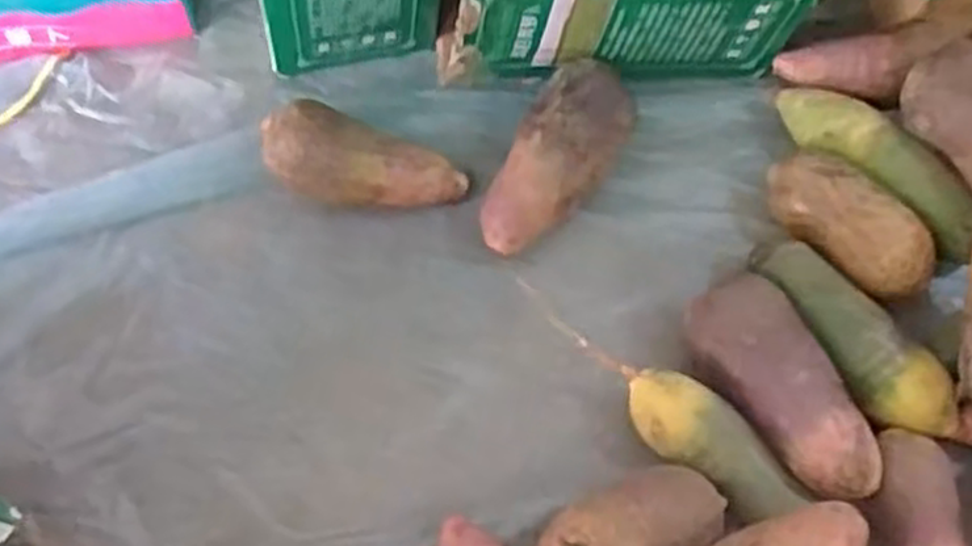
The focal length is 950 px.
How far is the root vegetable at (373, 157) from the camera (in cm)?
73.0
